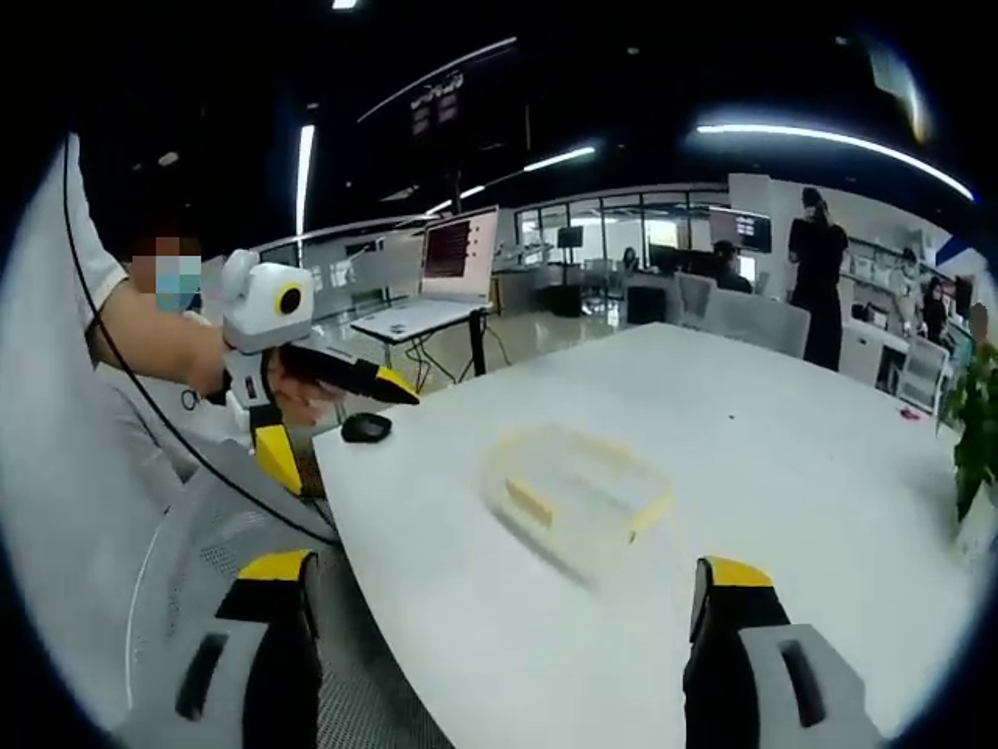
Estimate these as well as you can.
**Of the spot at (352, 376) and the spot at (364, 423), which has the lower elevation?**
the spot at (364, 423)

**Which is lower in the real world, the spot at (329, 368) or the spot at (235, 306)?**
the spot at (329, 368)

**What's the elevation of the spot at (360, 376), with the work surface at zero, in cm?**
~17.7 cm

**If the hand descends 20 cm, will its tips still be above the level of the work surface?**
nope

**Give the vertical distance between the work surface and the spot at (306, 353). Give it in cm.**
~20.7 cm

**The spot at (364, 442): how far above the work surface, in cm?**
~0.0 cm

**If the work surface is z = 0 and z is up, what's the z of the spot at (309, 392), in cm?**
~16.7 cm

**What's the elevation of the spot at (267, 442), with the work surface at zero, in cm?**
~17.9 cm

